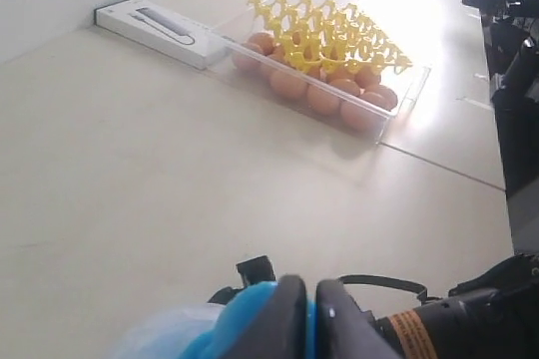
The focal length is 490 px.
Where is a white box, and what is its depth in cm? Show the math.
Location: (160, 29)
Edge pixels: (106, 6), (222, 56)
Apparent size = √((222 - 106)² + (56 - 6)²) = 126 px
Actual size ≈ 18.5 cm
Depth = focal length × actual size / apparent size = 490 × 18.5 / 126 = 71.9 cm
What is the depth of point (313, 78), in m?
0.70
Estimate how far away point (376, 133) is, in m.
0.70
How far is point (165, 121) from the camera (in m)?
0.60
